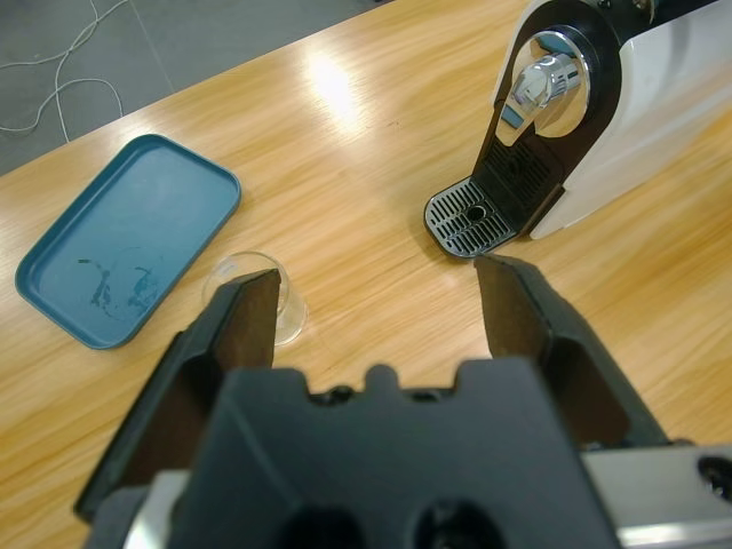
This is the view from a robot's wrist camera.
Query: What depth does the camera see the metal drip grate at? Tell me briefly.
Result: The z-distance from the camera to the metal drip grate is 360 mm.
Query: I'm wondering whether the blue tray is less wide than 400 mm.
Result: Yes
Query: How far from the camera would you say the blue tray is? Tell me briefly.
Result: Relative to the camera, the blue tray sits at a depth of 380 mm.
